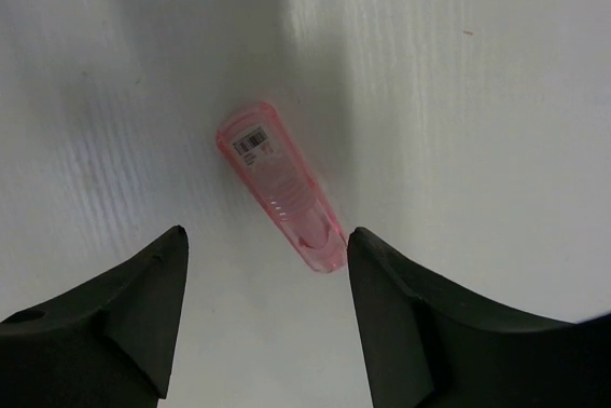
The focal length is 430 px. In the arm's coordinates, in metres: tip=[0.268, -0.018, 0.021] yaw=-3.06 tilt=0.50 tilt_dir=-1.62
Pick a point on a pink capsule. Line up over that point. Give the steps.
Pink capsule: at (253, 140)
Where the gripper would land: (262, 204)
Offset right in the image ≈ -0.004 m
Offset up in the image ≈ 0.027 m
Image right, in the arm's axes = (cos(yaw), sin(yaw)) = (cos(-3.06), sin(-3.06)) = (-0.997, -0.082)
Image up, in the arm's axes = (-sin(yaw), cos(yaw)) = (0.082, -0.997)
Move = offset right × image right + offset up × image up = -0.004 × (-0.997, -0.082) + 0.027 × (0.082, -0.997) = (0.006, -0.027) m
New position = tip + move = (0.268, -0.018) + (0.006, -0.027) = (0.274, -0.045) m
Distance to move = √(0.006² + (-0.027)²) = 0.028 m
Lined up to begin with (within 0.02 m)? 0.028 ≥ 0.02, so no
